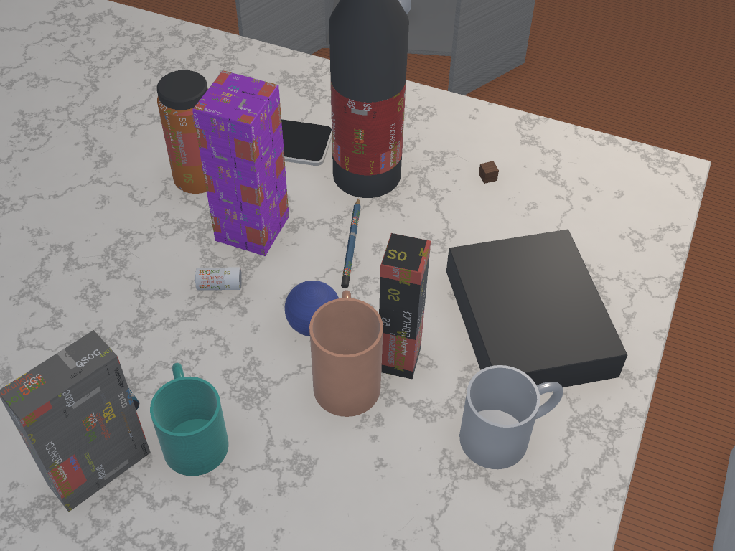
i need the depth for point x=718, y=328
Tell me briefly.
186.2 centimeters, roughly.

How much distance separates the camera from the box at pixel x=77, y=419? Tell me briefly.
About 83.1 centimeters.

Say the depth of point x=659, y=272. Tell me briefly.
I'd estimate 111.0 centimeters.

